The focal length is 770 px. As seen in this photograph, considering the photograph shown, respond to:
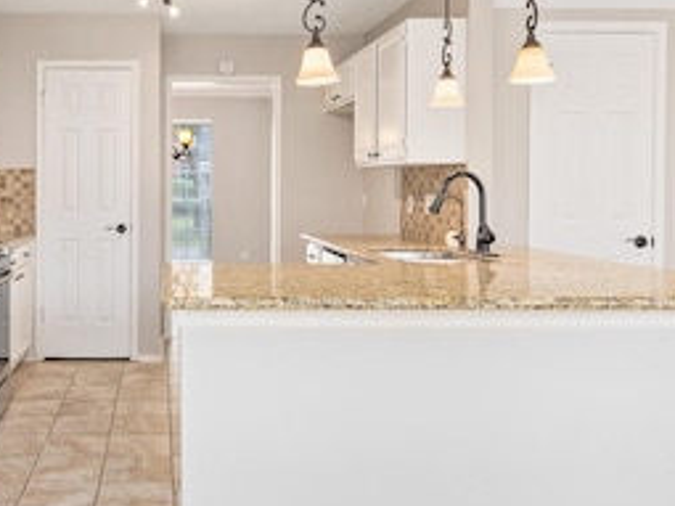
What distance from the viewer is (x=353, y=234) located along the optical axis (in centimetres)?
581

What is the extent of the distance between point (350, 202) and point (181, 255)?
3.66m

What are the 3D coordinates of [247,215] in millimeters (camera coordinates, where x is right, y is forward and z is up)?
(-1101, 9172, 444)

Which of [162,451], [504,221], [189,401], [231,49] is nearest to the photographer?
[189,401]

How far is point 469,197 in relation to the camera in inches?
172

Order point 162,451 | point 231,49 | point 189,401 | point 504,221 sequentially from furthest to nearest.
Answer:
point 231,49 > point 504,221 > point 162,451 > point 189,401

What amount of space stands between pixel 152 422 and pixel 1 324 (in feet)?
2.97

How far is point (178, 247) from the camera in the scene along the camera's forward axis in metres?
9.20

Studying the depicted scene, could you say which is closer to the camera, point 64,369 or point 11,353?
point 11,353

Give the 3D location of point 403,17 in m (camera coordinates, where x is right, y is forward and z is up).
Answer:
(0.39, 5.05, 1.51)

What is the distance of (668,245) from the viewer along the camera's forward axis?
481 cm

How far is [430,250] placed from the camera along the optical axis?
13.6 feet

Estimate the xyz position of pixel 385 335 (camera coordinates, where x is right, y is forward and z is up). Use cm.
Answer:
(12, 243, -24)

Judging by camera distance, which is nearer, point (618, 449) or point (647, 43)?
point (618, 449)

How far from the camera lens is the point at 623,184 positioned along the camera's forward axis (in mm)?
4731

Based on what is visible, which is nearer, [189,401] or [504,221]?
[189,401]

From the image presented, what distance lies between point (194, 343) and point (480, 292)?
0.82 metres

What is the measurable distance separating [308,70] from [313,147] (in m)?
3.02

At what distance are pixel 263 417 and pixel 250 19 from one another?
3.53m

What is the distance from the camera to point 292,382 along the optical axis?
237 cm

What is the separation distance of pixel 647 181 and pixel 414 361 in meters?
2.82

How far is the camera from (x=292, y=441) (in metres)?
2.39

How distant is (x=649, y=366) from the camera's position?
2.63 m
